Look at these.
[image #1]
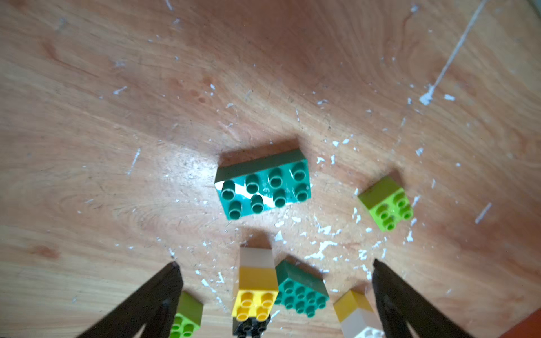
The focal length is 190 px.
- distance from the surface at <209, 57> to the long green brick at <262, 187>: 3 inches
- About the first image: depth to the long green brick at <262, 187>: 5 inches
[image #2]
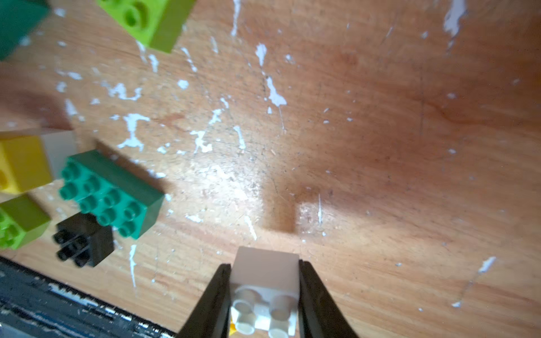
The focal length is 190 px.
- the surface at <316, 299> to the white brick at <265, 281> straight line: 1 inch
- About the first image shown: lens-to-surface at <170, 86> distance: 4 inches
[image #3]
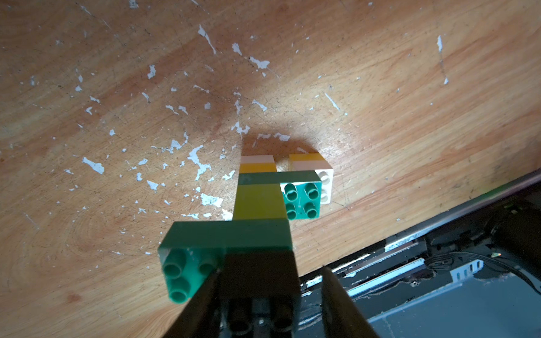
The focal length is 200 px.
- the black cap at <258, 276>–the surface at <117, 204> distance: 8 inches
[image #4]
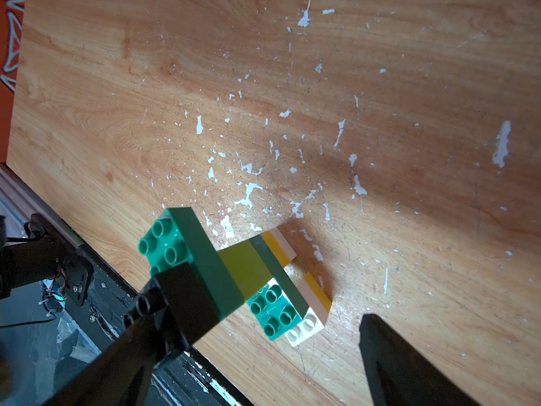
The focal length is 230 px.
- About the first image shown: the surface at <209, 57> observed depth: 4 inches
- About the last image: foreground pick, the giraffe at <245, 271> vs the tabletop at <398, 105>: the giraffe
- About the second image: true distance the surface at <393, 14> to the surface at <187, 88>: 4 inches
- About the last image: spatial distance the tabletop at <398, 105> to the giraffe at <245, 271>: 6 inches
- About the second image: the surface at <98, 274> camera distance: 7 inches
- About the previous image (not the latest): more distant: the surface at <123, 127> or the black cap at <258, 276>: the surface at <123, 127>
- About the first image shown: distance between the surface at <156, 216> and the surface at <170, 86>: 4 inches
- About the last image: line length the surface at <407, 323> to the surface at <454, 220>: 3 inches
